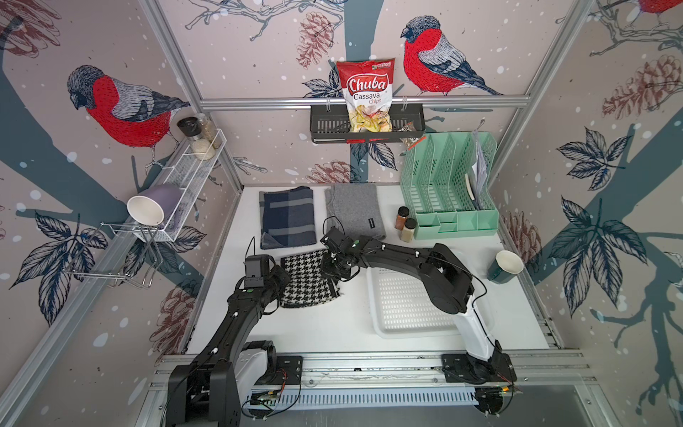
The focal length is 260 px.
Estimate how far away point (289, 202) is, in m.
1.153
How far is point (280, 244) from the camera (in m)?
1.009
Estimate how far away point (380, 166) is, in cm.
123.0
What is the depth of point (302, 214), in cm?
110.6
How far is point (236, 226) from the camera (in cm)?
108.7
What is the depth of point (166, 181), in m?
0.750
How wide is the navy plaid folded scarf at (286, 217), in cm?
22.9
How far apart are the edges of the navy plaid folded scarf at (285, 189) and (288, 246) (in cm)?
30.0
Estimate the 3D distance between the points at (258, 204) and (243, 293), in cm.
58.8
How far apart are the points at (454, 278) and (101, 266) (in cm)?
76.9
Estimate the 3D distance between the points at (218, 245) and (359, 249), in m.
0.710
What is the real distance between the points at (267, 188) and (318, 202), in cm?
26.7
